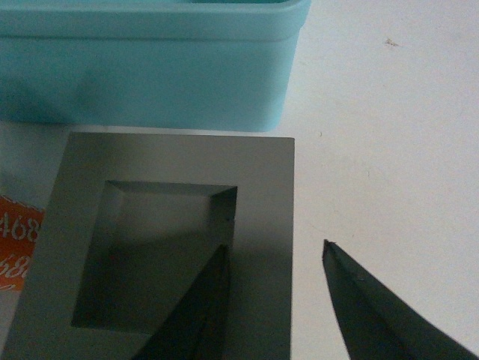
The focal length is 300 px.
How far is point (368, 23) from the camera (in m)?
0.230
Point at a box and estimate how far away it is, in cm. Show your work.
Position in the image: (142, 208)
Edges: (36, 246), (292, 251)
Size in the image = sqrt((292 - 36)^2 + (251 - 246)^2) = 256 px
Real size: about 8.6 cm
Distance = focal length * real size / size in the image = 300 * 8.6 / 256 = 10.1 cm
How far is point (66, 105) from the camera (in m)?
0.187
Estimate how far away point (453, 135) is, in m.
0.195
